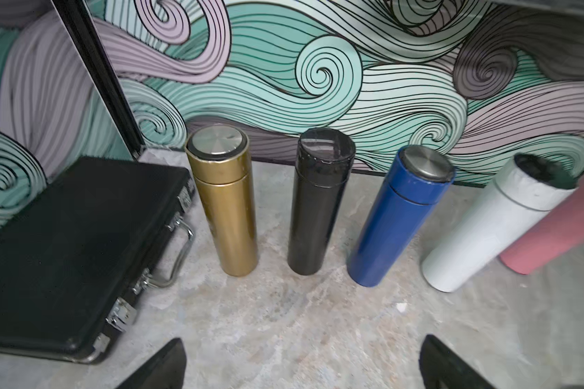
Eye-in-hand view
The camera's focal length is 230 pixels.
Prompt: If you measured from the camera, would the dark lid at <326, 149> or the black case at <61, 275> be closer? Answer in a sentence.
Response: Measured from the camera, the closer of the dark lid at <326, 149> and the black case at <61, 275> is the dark lid.

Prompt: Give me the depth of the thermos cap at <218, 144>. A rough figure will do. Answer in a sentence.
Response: From the lens, the thermos cap at <218, 144> is about 0.23 m away.

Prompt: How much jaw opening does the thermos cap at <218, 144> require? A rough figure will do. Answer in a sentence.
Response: Side to side, the width of the thermos cap at <218, 144> is about 0.06 m.

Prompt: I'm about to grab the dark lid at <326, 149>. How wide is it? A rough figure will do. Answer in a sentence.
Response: The true width of the dark lid at <326, 149> is 0.06 m.

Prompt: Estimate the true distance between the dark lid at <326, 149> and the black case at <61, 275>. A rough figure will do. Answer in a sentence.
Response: The dark lid at <326, 149> and the black case at <61, 275> sit about 0.36 m from each other.

